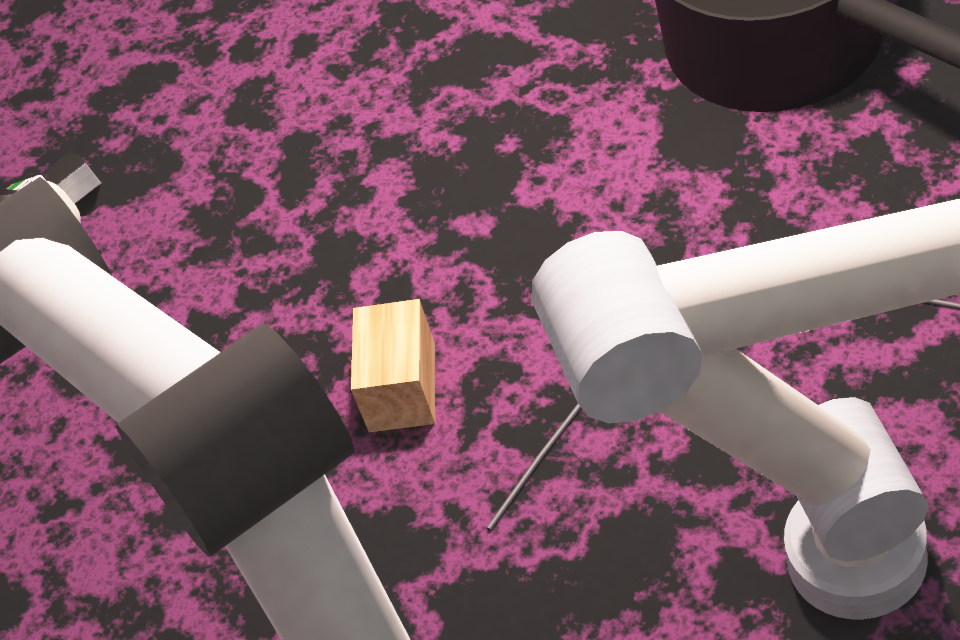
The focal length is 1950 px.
please estimate depth for the block at x=393, y=365
Estimated at 4.2 feet.
please estimate depth for pixel x=118, y=31
Estimated at 5.3 feet.
please estimate depth for pixel x=958, y=338
Estimated at 4.2 feet.
